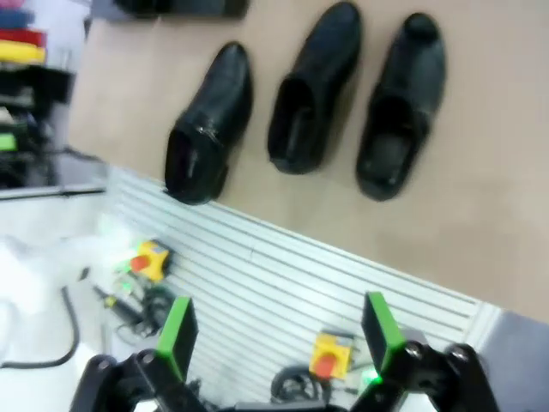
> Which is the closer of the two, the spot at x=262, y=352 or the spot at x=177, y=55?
spot at x=177, y=55
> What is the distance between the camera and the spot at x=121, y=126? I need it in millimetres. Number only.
622
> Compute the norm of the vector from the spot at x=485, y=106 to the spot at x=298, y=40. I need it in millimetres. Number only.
298
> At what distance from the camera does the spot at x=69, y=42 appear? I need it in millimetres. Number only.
2079
